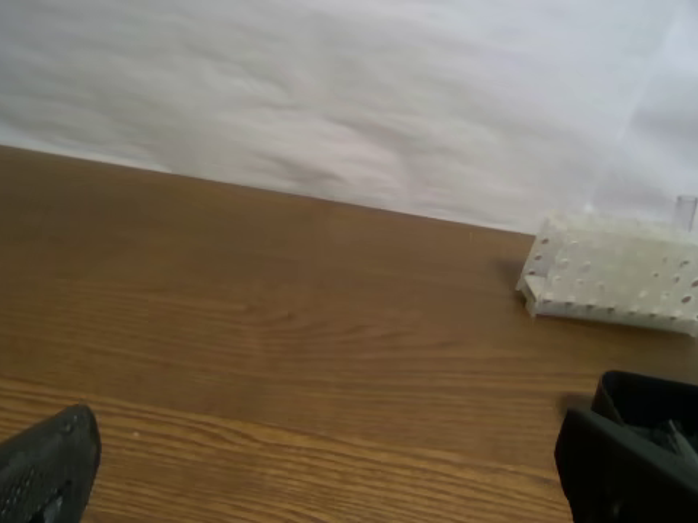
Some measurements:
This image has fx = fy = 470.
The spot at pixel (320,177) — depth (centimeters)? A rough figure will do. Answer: The depth is 62 cm.
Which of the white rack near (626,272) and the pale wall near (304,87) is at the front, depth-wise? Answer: The white rack is closest.
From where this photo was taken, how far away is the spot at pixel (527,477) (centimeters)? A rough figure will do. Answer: 30 cm, roughly.
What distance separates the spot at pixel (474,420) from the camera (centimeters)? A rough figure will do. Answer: Looks like 34 cm.
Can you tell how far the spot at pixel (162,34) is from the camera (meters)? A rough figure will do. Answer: 0.54 m.
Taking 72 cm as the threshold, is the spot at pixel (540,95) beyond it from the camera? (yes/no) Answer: No
